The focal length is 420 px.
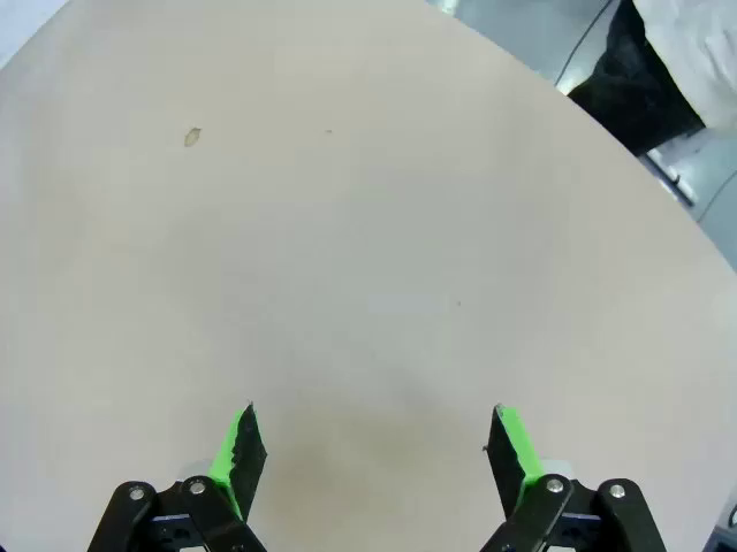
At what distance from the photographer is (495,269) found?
0.270 m

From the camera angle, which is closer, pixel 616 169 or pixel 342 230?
pixel 342 230

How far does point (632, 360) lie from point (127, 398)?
1.162 ft

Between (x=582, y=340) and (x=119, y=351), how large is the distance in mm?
309

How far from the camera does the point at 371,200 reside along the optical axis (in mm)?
266

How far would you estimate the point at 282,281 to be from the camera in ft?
0.817

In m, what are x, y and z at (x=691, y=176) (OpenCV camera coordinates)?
(1.323, -0.472, 1.316)

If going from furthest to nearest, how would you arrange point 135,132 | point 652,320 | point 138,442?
point 652,320
point 135,132
point 138,442

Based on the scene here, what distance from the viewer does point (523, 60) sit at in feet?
4.511

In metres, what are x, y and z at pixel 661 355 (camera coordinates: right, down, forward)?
(0.236, 0.053, 0.279)

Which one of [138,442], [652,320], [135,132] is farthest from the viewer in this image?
[652,320]

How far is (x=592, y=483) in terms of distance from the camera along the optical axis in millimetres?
252

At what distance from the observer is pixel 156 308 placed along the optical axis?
235 millimetres

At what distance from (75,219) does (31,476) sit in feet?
0.604

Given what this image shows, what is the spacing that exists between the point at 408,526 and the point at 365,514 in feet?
0.093

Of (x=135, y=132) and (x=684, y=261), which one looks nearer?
(x=135, y=132)

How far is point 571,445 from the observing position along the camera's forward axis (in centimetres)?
25.5

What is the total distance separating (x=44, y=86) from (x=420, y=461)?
0.419 metres

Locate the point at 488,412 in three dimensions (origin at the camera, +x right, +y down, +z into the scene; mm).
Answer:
(75, 77, 252)

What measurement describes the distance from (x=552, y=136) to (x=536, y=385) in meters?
0.195

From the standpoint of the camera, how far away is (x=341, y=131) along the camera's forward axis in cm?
27.3

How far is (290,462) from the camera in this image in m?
0.230

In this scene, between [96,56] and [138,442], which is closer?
[138,442]
